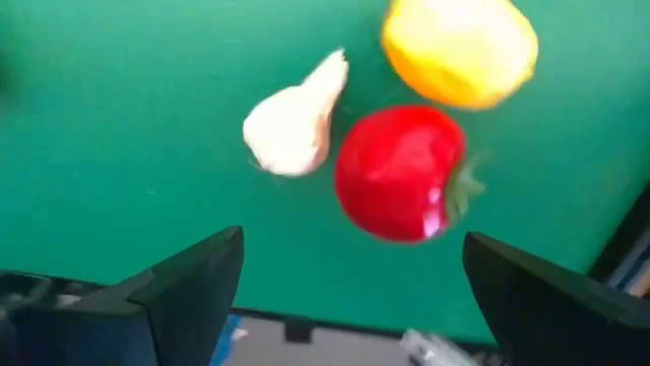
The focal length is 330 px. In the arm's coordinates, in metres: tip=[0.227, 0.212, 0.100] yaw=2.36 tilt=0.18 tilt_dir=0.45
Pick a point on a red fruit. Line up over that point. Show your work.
Red fruit: at (402, 150)
Going straight down, the gripper lands at: (354, 173)
Offset right in the image ≈ 0.021 m
Offset up in the image ≈ 0.012 m
Image right, in the arm's axes = (cos(yaw), sin(yaw)) = (cos(2.36), sin(2.36)) = (-0.710, 0.704)
Image up, in the arm's axes = (-sin(yaw), cos(yaw)) = (-0.704, -0.710)
Move = offset right · image right + offset up · image up = 0.021 · (-0.710, 0.704) + 0.012 · (-0.704, -0.710) = (-0.023, 0.006) m
New position = tip + move = (0.227, 0.212) + (-0.023, 0.006) = (0.204, 0.218) m
Distance to move = √((-0.023)² + 0.006²) = 0.024 m
Lined up before moving (within 0.02 m)? 0.024 ≥ 0.02, so no
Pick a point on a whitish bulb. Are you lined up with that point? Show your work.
Whitish bulb: at (287, 121)
Going straight down, the gripper lands at: (354, 173)
Offset right in the image ≈ -0.034 m
Offset up in the image ≈ 0.016 m
Image right, in the arm's axes = (cos(yaw), sin(yaw)) = (cos(2.36), sin(2.36)) = (-0.710, 0.704)
Image up, in the arm's axes = (-sin(yaw), cos(yaw)) = (-0.704, -0.710)
Move = offset right · image right + offset up · image up = -0.034 · (-0.710, 0.704) + 0.016 · (-0.704, -0.710) = (0.013, -0.035) m
New position = tip + move = (0.227, 0.212) + (0.013, -0.035) = (0.240, 0.177) m
Distance to move = √(0.013² + (-0.035)²) = 0.037 m
Lined up (within 0.02 m)? 0.037 ≥ 0.02, so no
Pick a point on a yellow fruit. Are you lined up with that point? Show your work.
Yellow fruit: at (459, 44)
Going straight down, the gripper lands at: (354, 173)
Offset right in the image ≈ 0.040 m
Offset up in the image ≈ 0.054 m
Image right, in the arm's axes = (cos(yaw), sin(yaw)) = (cos(2.36), sin(2.36)) = (-0.710, 0.704)
Image up, in the arm's axes = (-sin(yaw), cos(yaw)) = (-0.704, -0.710)
Move = offset right · image right + offset up · image up = 0.040 · (-0.710, 0.704) + 0.054 · (-0.704, -0.710) = (-0.066, -0.010) m
New position = tip + move = (0.227, 0.212) + (-0.066, -0.010) = (0.161, 0.202) m
Distance to move = √((-0.066)² + (-0.010)²) = 0.067 m
Lined up (within 0.02 m)? 0.067 ≥ 0.02, so no
